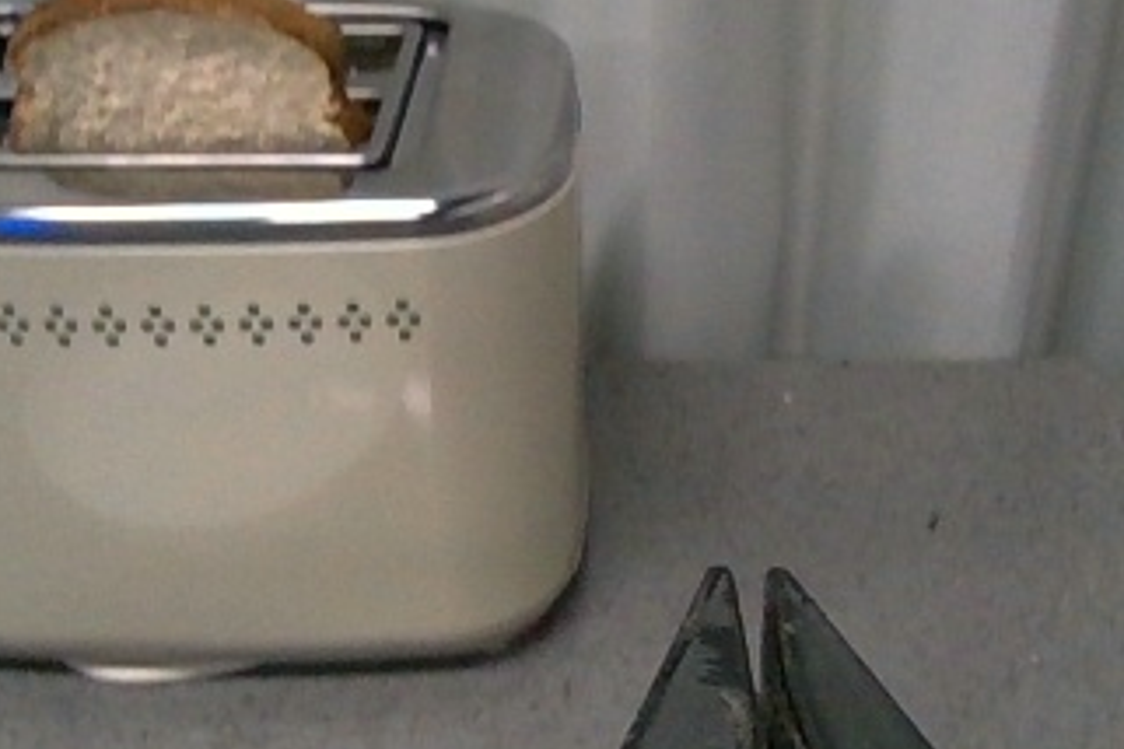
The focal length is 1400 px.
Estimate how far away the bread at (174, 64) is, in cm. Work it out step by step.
Real size ~ 9.3 cm
Edge pixels: (8, 64), (341, 64)
Apparent size = 341 - 8 = 333 px
Distance = focal length * real size / apparent size = 1400 * 9.3 / 333 = 39.1 cm
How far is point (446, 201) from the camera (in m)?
0.374
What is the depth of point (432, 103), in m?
0.425
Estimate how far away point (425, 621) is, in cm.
44.7
